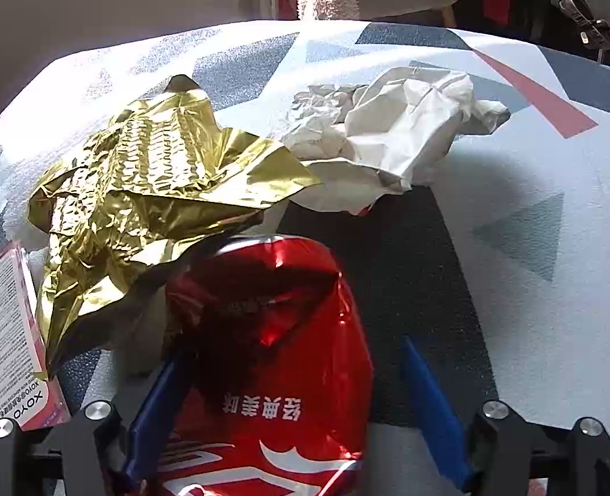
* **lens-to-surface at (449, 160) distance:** 7.4 inches
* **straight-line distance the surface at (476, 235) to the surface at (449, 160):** 2.1 inches
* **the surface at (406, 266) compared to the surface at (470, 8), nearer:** the surface at (406, 266)
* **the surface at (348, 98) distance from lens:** 7.0 inches
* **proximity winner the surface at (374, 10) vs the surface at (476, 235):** the surface at (476, 235)
